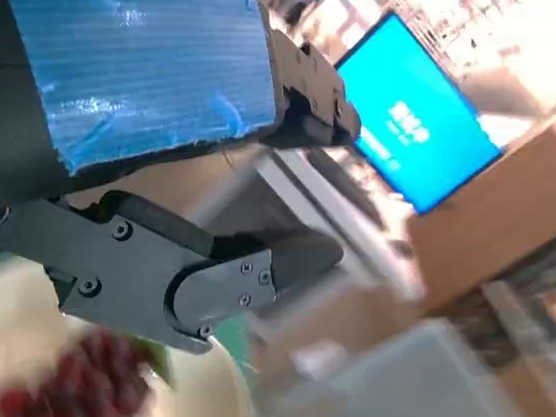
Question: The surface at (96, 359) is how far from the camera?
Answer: Approx. 282 millimeters

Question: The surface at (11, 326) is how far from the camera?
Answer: Approx. 274 millimeters

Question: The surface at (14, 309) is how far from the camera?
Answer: Approx. 272 millimeters

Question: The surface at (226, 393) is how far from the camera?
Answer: Approx. 343 millimeters

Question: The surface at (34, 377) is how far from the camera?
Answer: Approx. 274 millimeters

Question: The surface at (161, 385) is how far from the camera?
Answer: Approx. 346 millimeters

